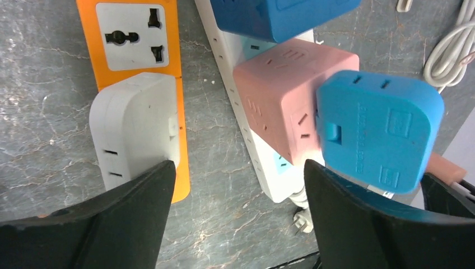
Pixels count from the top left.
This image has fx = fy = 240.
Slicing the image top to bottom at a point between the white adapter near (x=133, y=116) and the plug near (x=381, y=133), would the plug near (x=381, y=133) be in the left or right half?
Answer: right
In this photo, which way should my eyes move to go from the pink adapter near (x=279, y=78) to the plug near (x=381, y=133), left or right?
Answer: right
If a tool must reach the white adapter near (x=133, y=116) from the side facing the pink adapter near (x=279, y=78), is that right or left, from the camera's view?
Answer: right
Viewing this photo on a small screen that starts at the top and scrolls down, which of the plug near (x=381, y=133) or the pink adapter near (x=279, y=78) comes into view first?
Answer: the pink adapter
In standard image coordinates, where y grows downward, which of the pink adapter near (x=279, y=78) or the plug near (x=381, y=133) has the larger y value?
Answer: the plug
